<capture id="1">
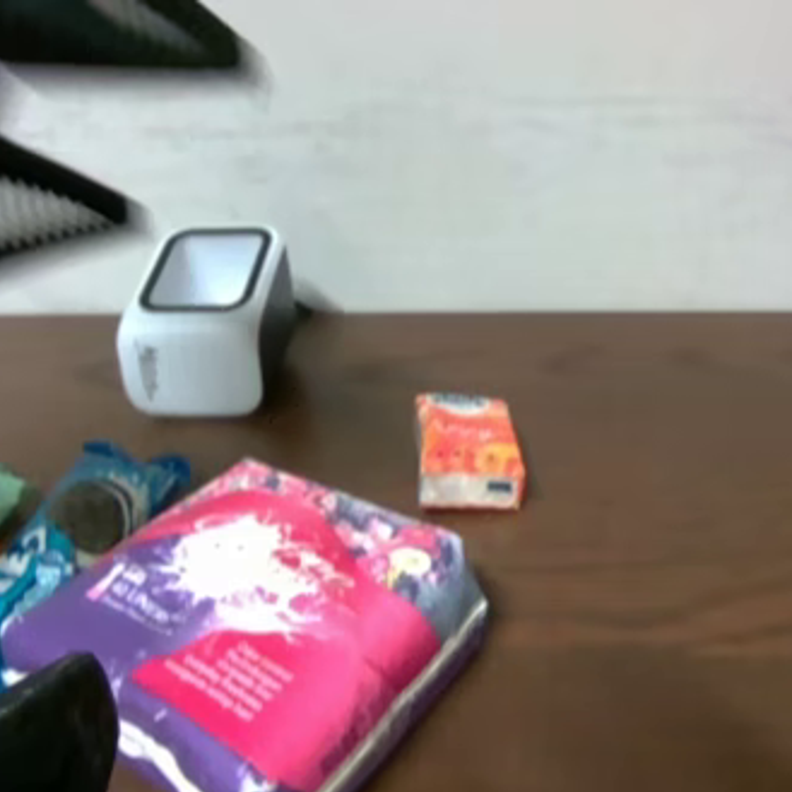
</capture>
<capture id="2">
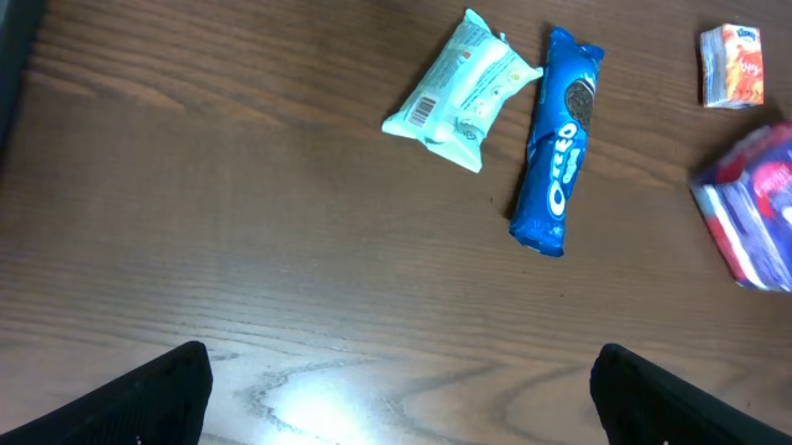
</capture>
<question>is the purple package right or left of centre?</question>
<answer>right</answer>
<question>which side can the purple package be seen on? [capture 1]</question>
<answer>left</answer>
